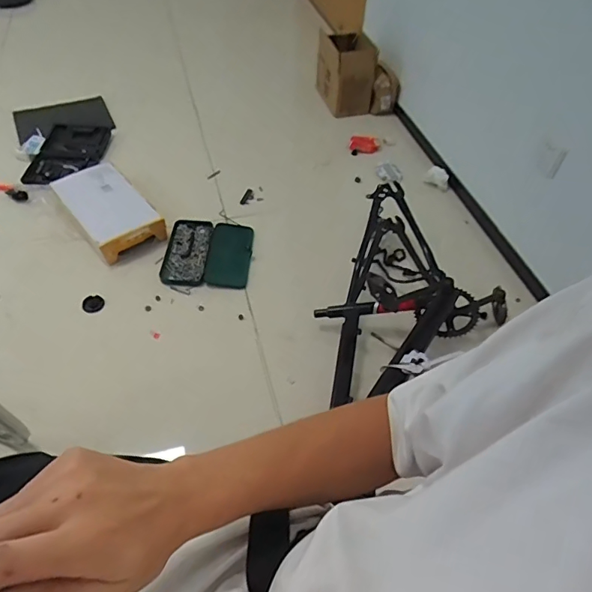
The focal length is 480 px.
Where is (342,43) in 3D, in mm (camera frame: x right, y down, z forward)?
(197, -1075, 2046)

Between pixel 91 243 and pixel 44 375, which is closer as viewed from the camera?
pixel 44 375

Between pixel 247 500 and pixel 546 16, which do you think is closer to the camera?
pixel 247 500

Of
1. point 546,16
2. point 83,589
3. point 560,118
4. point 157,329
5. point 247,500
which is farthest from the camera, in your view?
point 157,329

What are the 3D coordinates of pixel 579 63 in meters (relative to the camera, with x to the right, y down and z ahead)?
(0.499, -0.409, 0.844)

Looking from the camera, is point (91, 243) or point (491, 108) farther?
point (91, 243)

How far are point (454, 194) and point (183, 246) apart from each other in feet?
2.936

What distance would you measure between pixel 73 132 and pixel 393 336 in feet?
4.308

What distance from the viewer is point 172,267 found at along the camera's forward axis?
137.6 centimetres

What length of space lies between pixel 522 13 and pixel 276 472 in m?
0.628

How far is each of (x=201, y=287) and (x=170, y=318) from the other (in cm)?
12.8

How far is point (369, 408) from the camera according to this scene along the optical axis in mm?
403

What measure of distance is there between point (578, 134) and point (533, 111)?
170 mm

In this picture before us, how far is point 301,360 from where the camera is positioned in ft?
3.779

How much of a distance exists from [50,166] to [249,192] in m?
0.696

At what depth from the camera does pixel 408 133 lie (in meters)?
1.816

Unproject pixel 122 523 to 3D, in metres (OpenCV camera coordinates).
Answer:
(-0.096, 0.125, 0.264)

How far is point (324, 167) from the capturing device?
5.443ft

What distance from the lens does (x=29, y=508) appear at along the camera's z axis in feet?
0.818

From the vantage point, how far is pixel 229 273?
136.3 centimetres

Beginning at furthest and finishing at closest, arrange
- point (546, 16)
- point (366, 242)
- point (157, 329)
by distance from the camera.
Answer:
point (366, 242), point (157, 329), point (546, 16)

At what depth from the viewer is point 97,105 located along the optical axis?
1.799m

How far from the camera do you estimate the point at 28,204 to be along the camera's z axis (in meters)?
1.498
